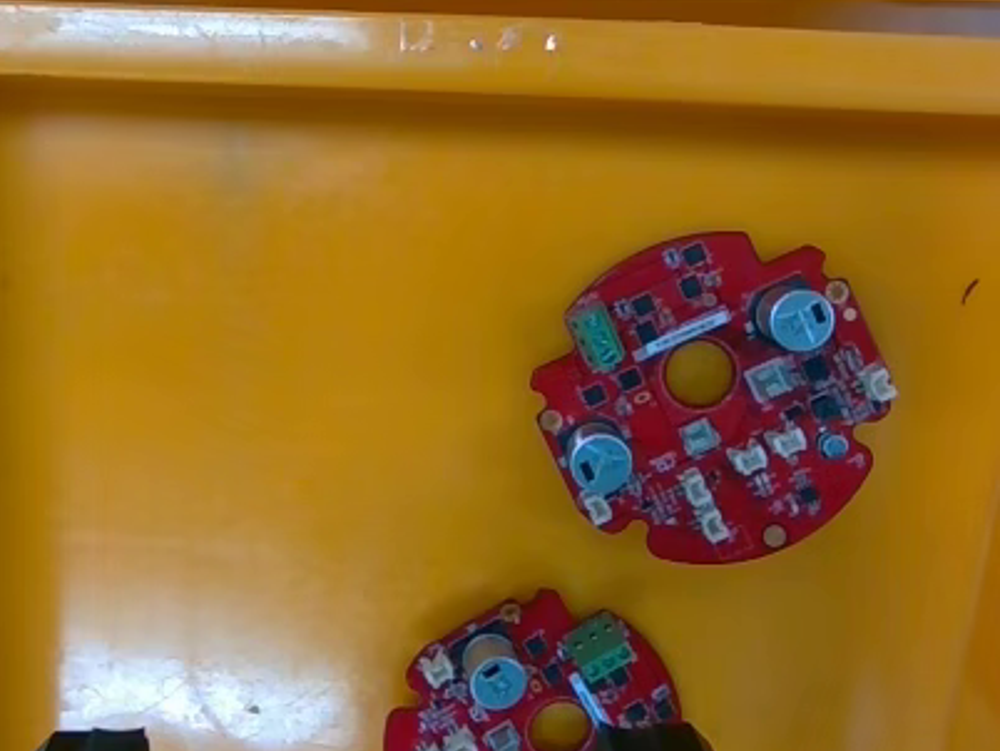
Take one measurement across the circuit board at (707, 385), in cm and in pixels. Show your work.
Real size ≈ 9.0 cm
Endpoints: (648, 249), (779, 548)
Size in pixels = √((779 - 648)² + (548 - 249)²) = 326 px
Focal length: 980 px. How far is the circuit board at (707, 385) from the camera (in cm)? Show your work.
Distance from the camera = focal length × real size / size in pixels = 980 × 9.0 / 326 = 27.1 cm
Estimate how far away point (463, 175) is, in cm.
26.5
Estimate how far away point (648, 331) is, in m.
0.267
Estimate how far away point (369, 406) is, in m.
0.280
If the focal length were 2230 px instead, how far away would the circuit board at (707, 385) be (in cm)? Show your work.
Distance from the camera = focal length × real size / size in pixels = 2230 × 9.0 / 326 = 61.6 cm
